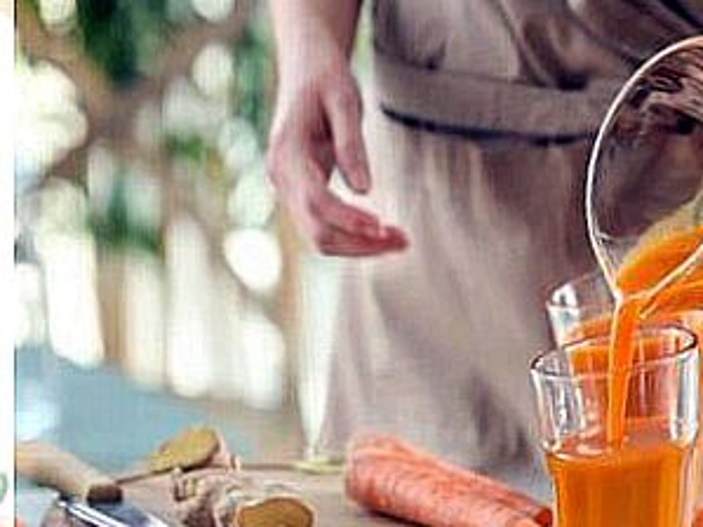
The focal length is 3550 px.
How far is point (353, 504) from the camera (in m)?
2.104
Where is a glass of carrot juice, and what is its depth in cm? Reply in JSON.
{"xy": [619, 483], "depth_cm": 191.3}
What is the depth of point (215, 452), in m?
2.158
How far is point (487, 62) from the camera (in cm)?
212.5
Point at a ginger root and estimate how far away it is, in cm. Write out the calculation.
Pixel: (238, 504)
Opposite edges: (172, 492), (313, 516)
Size in pixels = √((313 - 172)² + (516 - 492)²) = 143 px
Physical size ≈ 8.4 cm
Distance = focal length × physical size / size in pixels = 3550 × 8.4 / 143 = 208.5 cm
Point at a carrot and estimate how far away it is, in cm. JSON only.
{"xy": [443, 504], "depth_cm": 205.3}
